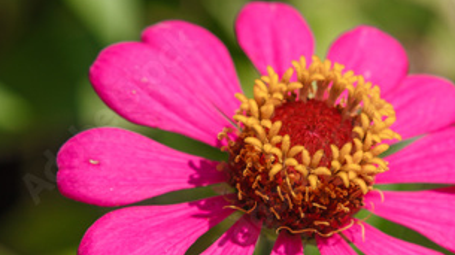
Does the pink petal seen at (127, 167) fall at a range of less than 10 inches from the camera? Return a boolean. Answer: True
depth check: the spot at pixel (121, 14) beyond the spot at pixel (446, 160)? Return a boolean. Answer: True
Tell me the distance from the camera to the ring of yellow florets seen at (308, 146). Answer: 6.3 inches.
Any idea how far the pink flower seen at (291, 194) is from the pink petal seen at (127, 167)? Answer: 0.8 inches.
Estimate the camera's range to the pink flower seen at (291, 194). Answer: 6.2 inches.
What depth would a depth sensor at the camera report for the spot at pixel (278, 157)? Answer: 6.2 inches.
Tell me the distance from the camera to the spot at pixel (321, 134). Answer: 6.4 inches.
